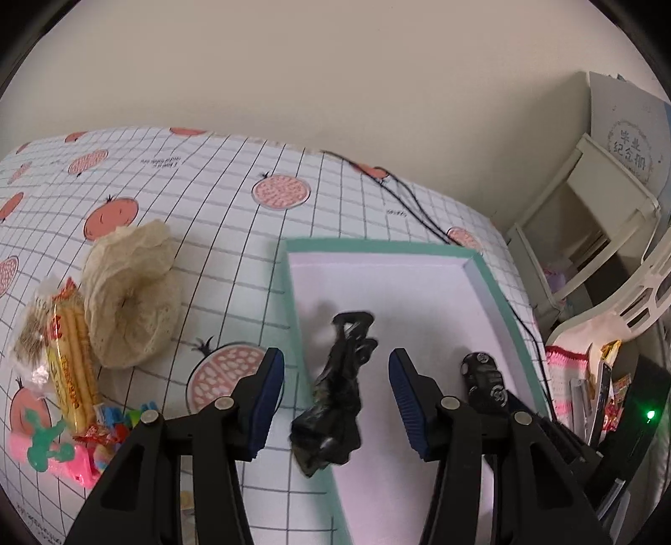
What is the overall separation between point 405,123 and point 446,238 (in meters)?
0.199

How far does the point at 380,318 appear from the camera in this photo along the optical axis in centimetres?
21.1

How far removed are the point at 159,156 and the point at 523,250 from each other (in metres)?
0.649

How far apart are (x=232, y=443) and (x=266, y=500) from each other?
102 mm

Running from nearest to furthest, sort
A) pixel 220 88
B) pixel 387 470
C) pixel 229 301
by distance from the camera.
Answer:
pixel 387 470 → pixel 229 301 → pixel 220 88

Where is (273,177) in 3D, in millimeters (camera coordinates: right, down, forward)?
(-74, -115, 290)

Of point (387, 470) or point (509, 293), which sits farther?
point (509, 293)

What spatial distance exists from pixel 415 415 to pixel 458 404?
0.051ft

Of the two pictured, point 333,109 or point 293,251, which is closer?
point 293,251

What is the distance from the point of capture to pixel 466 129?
346 mm

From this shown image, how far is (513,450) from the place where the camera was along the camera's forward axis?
0.152ft

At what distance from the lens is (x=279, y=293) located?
0.657 feet

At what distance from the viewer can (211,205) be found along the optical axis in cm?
23.6

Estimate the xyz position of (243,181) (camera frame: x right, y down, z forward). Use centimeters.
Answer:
(-10.5, -10.5, 27.0)

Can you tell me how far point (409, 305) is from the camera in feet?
0.750

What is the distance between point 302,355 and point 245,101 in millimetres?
392

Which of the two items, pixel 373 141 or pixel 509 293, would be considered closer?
pixel 509 293

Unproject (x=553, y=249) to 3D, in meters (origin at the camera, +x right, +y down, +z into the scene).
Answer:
(0.569, -0.072, 0.495)

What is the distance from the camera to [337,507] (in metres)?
0.099

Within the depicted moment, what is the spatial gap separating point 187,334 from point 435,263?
250 mm

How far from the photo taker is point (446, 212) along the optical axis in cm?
37.0

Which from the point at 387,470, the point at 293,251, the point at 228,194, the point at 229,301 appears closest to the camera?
the point at 387,470

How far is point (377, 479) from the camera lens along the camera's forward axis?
0.131 metres
